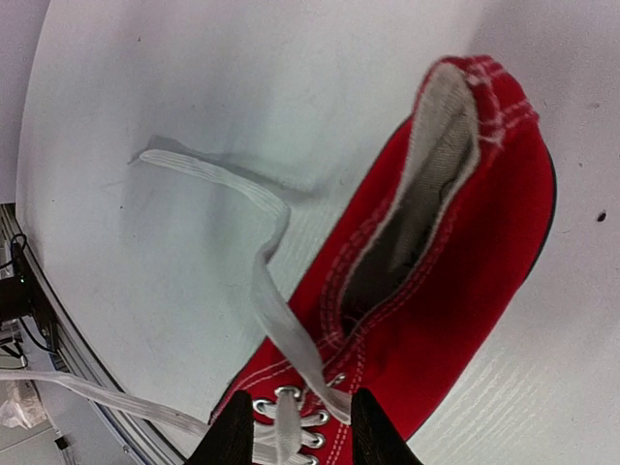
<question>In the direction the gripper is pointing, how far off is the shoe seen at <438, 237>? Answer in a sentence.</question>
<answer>The gripper's remaining advance to be level with the shoe seen at <438, 237> is 1.2 cm.</answer>
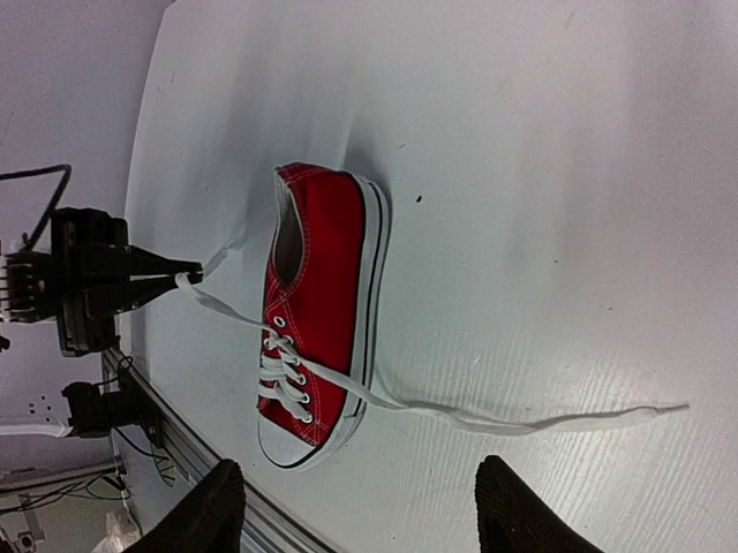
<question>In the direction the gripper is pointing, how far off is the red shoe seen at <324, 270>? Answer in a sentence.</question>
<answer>The gripper's remaining advance to be level with the red shoe seen at <324, 270> is 17.3 cm.</answer>
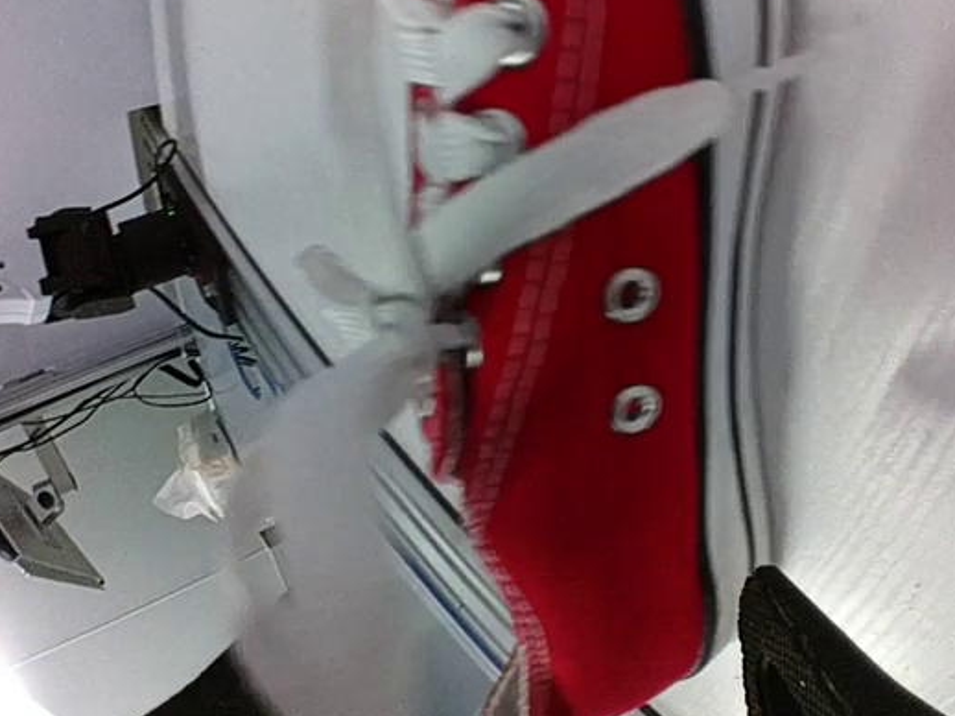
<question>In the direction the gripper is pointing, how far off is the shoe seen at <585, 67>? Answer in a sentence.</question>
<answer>The gripper's remaining advance to be level with the shoe seen at <585, 67> is 3.7 cm.</answer>
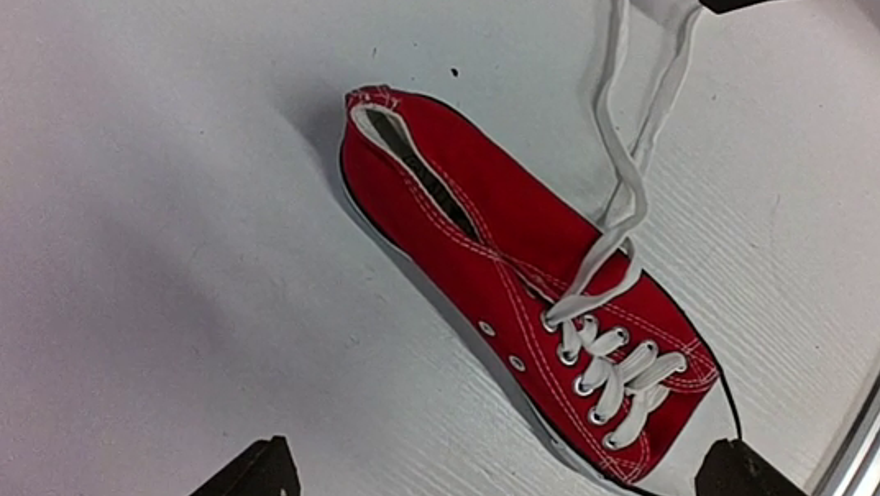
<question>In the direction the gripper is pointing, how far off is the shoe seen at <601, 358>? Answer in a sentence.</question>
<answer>The gripper's remaining advance to be level with the shoe seen at <601, 358> is 11.2 cm.</answer>
